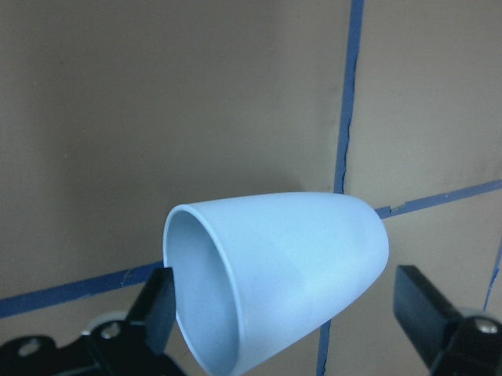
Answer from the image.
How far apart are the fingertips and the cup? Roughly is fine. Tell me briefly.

20 millimeters from the fingertips.

